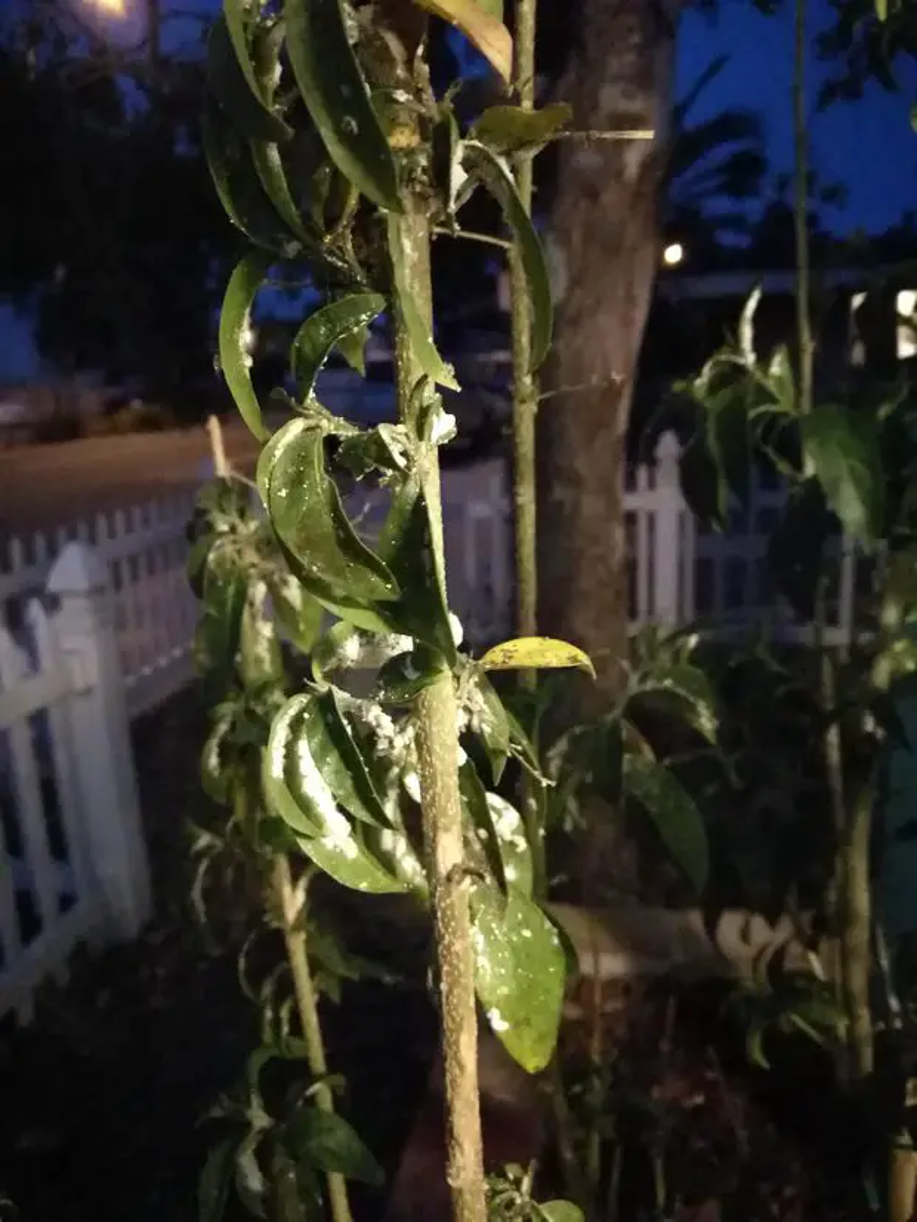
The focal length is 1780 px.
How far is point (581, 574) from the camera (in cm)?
304.6
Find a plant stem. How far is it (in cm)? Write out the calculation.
Position in the image: (442, 784)
Opposite edges: (405, 193), (472, 1221)
Apparent size = √((472 - 405)² + (1221 - 193)²) = 1030 px
Physical size ≈ 77.9 cm
Depth = focal length · physical size / apparent size = 1780 · 77.9 / 1030 = 134.6 cm
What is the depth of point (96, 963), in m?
3.572
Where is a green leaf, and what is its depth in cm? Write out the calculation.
Position in the image: (525, 241)
Opposite edges: (481, 144), (543, 360)
Apparent size = √((543 - 481)² + (360 - 144)²) = 225 px
Physical size ≈ 15.3 cm
Depth = focal length · physical size / apparent size = 1780 · 15.3 / 225 = 121.0 cm
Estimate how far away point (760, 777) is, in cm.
236.2
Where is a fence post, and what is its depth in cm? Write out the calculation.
Position in the image: (101, 738)
Opposite edges: (74, 543), (127, 940)
Apparent size = √((127 - 74)² + (940 - 543)²) = 401 px
Physical size ≈ 84.2 cm
Depth = focal length · physical size / apparent size = 1780 · 84.2 / 401 = 373.8 cm
